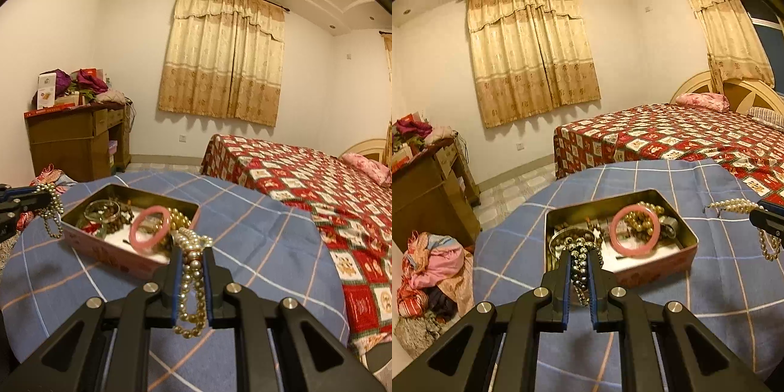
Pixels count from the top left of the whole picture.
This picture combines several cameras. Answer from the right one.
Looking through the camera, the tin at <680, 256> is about 19.9 cm away.
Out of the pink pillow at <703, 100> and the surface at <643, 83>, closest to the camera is the pink pillow at <703, 100>.
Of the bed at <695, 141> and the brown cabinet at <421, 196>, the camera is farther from the brown cabinet.
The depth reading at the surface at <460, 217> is 94.1 cm.
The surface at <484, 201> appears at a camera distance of 179.5 cm.
